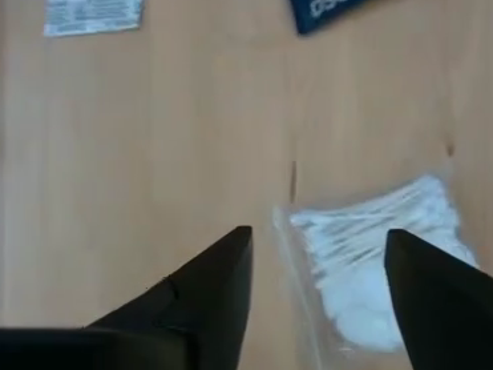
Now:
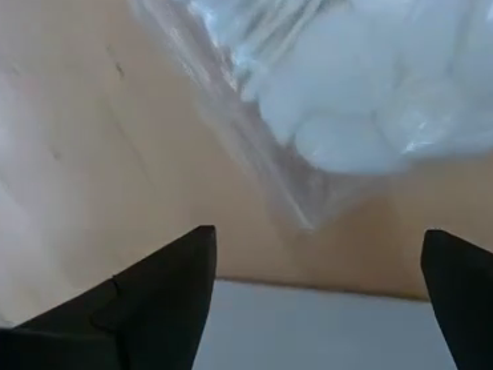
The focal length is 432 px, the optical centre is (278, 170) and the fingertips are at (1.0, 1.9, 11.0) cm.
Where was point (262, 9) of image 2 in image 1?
[344, 248]
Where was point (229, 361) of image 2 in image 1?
out of view
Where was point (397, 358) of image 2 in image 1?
out of view
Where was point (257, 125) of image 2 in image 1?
[317, 306]
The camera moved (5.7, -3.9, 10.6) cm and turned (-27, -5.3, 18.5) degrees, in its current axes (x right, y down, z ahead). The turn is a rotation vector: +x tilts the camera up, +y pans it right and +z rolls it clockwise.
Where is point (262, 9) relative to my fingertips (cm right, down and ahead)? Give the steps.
In image 1: (344, 248)
Lens distortion: small
Corrected for the turn = (344, 248) rotated by (27, 5.3, -18.5) degrees = (378, 9)
Parallax in x = 378 - 262 = 116 px
Pixels from centre = 378 - 278 = 100 px
Depth = (focal length * move right - pixels from centre * move ahead) / parallax = (432 * 5.7 - 100 * 10.6) / 116 = (2462.4 - 1060) / 116 = 1402.4 / 116 = 12.1 cm
Right of the camera = (x - centre x) * depth / focal length = (262 - 278) * 12.1 / 432 = -0.4 cm
Down from the camera = (y - centre y) * depth / focal length = (9 - 170) * 12.1 / 432 = -4.5 cm
From the fingertips = (right, down, depth) - fingertips = (-0.4, -4.5, 12.1) - (1.0, 1.9, 11.0) = (-1.4, -6.4, 1.1) cm
Is that point where the fingertips would close? no
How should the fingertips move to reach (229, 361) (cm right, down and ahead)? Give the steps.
In image 1: out of view, so can't triangulate
Depth ≈ 15.3 cm
Right of the camera = (x - centre x) * depth / focal length = (229 - 278) * 15.3 / 432 = -1.7 cm
Down from the camera = (y - centre y) * depth / focal length = (361 - 170) * 15.3 / 432 = 6.8 cm
From the fingertips = (right, down, depth) - fingertips = (-1.7, 6.8, 15.3) - (1.0, 1.9, 11.0) = (-2.7, 4.9, 4.3) cm
Is that point where the fingertips would close? no
